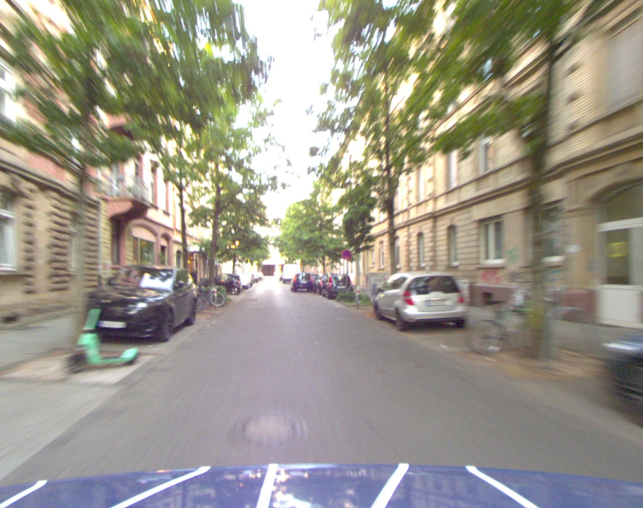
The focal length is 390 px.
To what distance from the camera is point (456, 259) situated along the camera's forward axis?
1887cm

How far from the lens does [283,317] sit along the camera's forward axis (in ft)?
49.4

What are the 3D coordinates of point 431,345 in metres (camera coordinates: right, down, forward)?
(2.51, 2.18, 9.48)

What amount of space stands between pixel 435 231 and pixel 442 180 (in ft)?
8.04

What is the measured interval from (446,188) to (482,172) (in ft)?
9.40

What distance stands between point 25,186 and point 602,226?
15.2m

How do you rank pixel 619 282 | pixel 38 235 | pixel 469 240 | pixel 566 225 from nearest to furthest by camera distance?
pixel 38 235
pixel 619 282
pixel 566 225
pixel 469 240

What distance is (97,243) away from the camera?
14098mm

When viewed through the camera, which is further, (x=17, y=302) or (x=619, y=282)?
(x=619, y=282)

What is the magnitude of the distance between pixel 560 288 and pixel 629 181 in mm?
3376

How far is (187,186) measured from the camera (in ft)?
45.3

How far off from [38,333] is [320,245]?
2314cm

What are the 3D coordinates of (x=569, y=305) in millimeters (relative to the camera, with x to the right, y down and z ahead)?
(6449, 1415, 11159)

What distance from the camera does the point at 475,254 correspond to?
1645 cm

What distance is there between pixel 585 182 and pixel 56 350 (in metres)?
13.5

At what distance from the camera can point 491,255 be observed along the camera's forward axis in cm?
1615

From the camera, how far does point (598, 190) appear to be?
416 inches

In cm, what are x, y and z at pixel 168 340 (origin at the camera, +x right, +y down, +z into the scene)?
(-365, 204, 860)

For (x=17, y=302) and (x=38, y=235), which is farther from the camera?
(x=38, y=235)

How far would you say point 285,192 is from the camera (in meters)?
19.8

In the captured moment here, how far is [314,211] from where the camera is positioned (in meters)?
32.0

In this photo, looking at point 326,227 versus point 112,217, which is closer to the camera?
point 112,217

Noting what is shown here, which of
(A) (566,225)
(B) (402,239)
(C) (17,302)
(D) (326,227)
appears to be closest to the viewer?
(C) (17,302)
